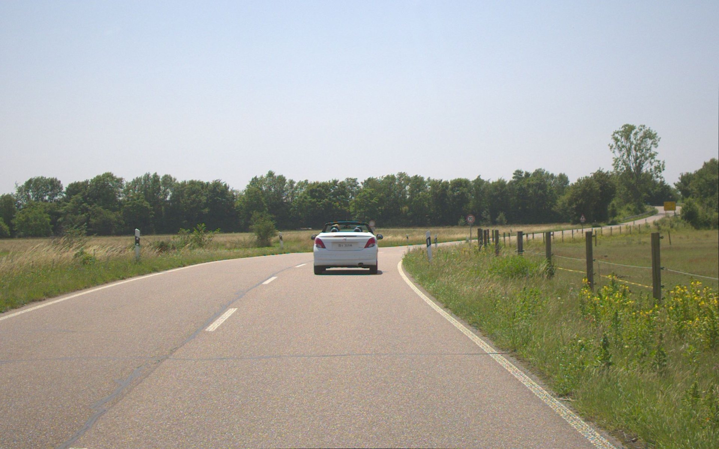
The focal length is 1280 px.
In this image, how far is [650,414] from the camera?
8608 mm

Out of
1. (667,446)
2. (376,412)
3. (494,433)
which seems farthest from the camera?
(376,412)

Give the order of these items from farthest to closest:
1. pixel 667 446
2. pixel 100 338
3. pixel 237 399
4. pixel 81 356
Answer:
pixel 100 338 → pixel 81 356 → pixel 237 399 → pixel 667 446

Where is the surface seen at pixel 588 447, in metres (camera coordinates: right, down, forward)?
(1.50, 1.46, 8.31)

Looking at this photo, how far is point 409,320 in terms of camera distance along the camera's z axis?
59.4 ft

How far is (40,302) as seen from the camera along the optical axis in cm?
2136

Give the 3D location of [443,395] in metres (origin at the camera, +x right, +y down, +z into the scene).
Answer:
(0.72, 1.46, 10.73)

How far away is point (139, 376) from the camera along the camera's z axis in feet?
38.7

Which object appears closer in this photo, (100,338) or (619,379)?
(619,379)

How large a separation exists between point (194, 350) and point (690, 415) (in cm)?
682

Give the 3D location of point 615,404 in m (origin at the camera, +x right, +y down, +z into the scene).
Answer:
(1.88, 1.34, 9.34)

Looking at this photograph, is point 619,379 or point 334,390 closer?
point 619,379

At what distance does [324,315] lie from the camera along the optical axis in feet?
61.8

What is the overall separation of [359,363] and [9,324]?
6682mm

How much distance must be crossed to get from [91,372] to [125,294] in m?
11.6

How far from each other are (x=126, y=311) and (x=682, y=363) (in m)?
10.6

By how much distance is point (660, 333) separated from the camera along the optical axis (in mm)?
12726

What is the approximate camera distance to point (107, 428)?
8973mm

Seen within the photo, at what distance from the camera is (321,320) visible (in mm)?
18063

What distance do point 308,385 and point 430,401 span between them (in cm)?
144

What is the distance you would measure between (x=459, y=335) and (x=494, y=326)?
51 centimetres

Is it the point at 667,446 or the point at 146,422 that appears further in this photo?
the point at 146,422

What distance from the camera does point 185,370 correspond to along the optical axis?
12205 millimetres
